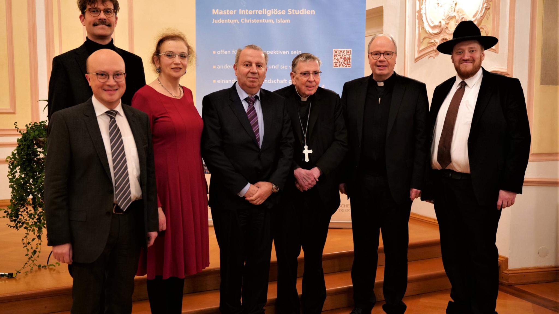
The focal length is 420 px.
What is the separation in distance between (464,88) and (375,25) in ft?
13.0

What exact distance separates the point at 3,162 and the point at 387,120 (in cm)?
490

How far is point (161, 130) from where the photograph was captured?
220cm

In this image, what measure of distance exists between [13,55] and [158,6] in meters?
2.19

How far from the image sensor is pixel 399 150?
2.69 m

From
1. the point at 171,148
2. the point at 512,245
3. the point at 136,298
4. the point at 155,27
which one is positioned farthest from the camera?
the point at 155,27

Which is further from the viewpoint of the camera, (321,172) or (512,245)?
(512,245)

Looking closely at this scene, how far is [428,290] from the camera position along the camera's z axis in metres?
3.62

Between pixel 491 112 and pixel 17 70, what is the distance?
536 centimetres

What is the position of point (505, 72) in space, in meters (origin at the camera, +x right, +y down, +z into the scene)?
(1.98, -0.75, 3.71)

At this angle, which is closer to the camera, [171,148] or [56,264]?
[171,148]

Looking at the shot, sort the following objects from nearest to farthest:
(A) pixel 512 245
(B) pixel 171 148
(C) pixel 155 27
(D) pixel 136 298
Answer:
1. (B) pixel 171 148
2. (D) pixel 136 298
3. (A) pixel 512 245
4. (C) pixel 155 27

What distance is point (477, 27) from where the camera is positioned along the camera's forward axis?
270cm

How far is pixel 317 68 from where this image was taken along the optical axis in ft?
8.71

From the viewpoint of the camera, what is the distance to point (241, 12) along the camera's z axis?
161 inches

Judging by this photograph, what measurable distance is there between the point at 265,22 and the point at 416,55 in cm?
190

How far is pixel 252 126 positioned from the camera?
2479 mm

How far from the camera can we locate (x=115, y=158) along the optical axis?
186 cm

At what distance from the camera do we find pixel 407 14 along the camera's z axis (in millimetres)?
4918

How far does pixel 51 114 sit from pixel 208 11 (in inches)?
87.2

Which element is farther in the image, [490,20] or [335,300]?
[490,20]

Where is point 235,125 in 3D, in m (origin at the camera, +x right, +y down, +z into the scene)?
(-0.25, -0.18, 2.44)

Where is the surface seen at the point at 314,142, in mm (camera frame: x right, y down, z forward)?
(225, -94, 2711)
